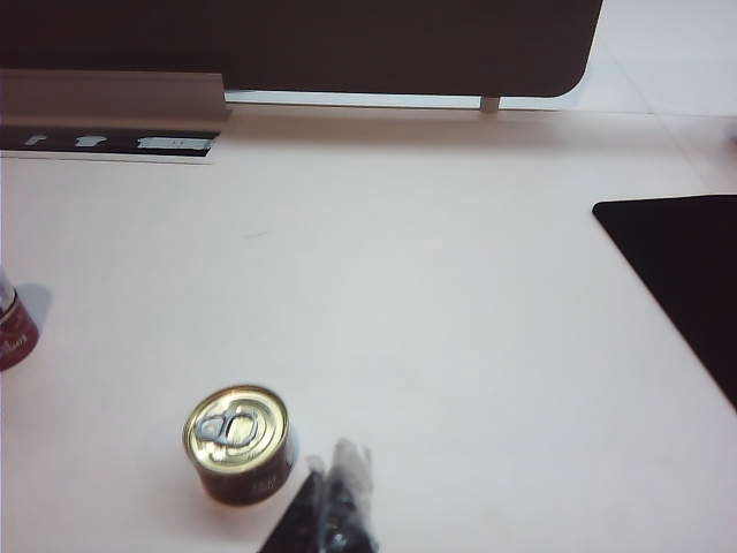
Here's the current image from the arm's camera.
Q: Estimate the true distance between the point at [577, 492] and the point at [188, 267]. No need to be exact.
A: 13 inches
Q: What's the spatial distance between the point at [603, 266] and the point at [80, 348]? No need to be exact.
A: 16 inches
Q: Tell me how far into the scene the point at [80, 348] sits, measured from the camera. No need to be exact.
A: 14 inches
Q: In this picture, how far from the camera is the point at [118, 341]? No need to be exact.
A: 15 inches
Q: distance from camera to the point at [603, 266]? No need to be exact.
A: 17 inches
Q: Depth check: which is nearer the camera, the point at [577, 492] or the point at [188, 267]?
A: the point at [577, 492]
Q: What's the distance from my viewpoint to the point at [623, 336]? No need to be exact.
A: 15 inches
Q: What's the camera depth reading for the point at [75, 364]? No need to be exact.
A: 14 inches
